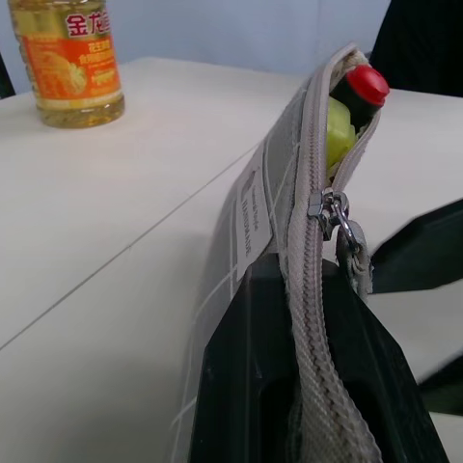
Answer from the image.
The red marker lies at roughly 5 inches from the camera.
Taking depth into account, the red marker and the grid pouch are 2 inches apart.
